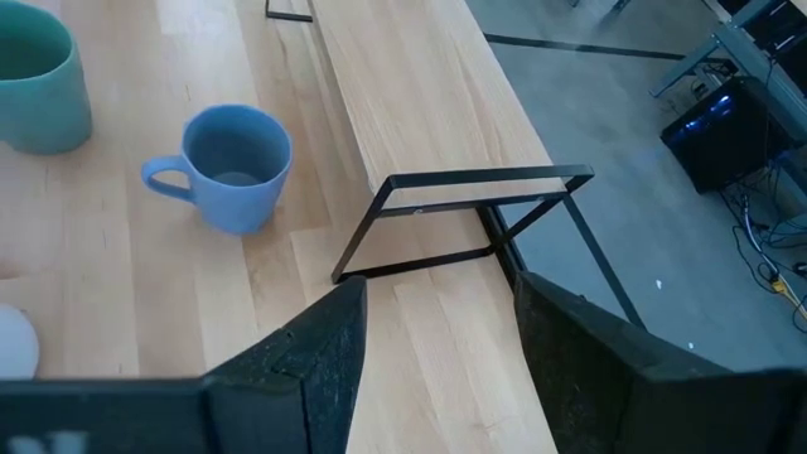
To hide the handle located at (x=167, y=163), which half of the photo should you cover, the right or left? Left.
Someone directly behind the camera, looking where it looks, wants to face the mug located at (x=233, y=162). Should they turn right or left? Left.
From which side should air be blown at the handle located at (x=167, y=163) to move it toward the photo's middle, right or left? Left.
